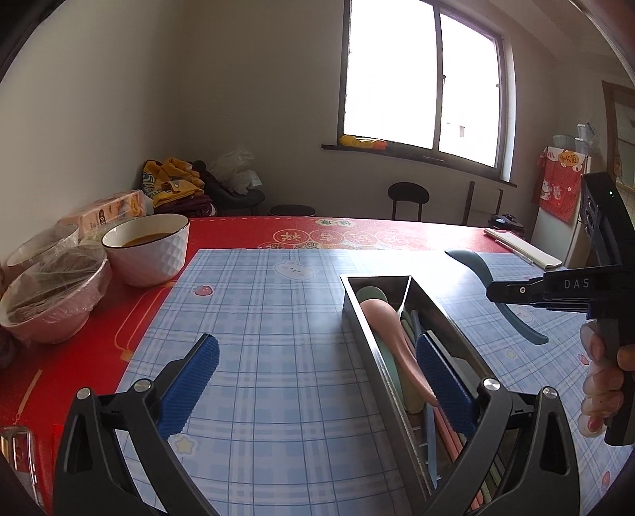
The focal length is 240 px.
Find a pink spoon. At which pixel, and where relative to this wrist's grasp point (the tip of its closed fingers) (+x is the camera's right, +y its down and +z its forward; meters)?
(390, 330), offset (0.066, 0.023, 0.072)

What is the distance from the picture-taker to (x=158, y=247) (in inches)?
10.39

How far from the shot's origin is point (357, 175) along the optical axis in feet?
4.137

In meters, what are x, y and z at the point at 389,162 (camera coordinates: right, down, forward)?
(0.412, -0.569, 1.246)

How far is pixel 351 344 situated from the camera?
23.0cm

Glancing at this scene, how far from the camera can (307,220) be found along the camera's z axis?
58.5 cm

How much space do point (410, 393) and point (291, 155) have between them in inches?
48.37

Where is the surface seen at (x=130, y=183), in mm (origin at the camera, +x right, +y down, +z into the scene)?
(-669, -289, 661)

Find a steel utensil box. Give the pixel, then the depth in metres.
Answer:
(431, 303), 0.237 metres

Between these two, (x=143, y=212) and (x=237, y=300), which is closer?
(x=237, y=300)

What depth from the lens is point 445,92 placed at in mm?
1188

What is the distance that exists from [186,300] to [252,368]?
0.456ft

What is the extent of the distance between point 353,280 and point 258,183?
868mm

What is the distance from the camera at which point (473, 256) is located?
19.9 cm

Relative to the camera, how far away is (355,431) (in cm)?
14.6

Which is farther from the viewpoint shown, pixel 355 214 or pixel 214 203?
pixel 355 214

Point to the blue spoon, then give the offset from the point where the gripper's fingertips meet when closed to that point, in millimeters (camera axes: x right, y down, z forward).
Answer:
(472, 264), offset (149, -34, 67)

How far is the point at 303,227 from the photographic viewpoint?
0.542 metres

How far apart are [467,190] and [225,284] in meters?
1.645

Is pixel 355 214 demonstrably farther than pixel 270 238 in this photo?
Yes
